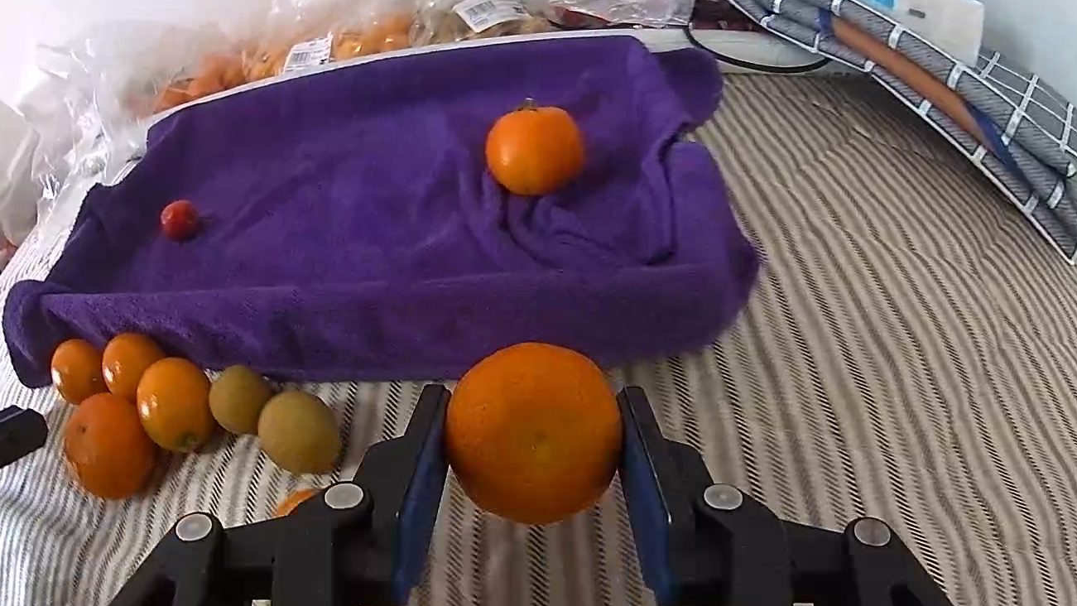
Operator: In a camera frame with z pointing forward, is the z-offset from the orange @ (534, 415) to the small red fruit @ (180, 220) negative or positive?
Robot: positive
Operator: Would the part of the towel @ (359, 242) be in the half of this photo touching the neighbouring image if the neighbour went on the left?
Robot: yes
Operator: Which horizontal direction in the image must a gripper holding the orange @ (534, 415) go to deliver it to the small red fruit @ (180, 220), left or right?
Robot: left
Operator: If the small red fruit @ (180, 220) and the orange @ (534, 415) were packed into a tray keeping their left-to-right order from the photo, which end would the small red fruit @ (180, 220) go in, left or right?
Robot: left
Operator: Would the small red fruit @ (180, 220) need a longer hook than the orange @ (534, 415) to pull it in to the camera?
Robot: yes
Operator: If someone looks at this photo as it is, which side, right or left, should they search for the towel @ (359, 242)?
Robot: left
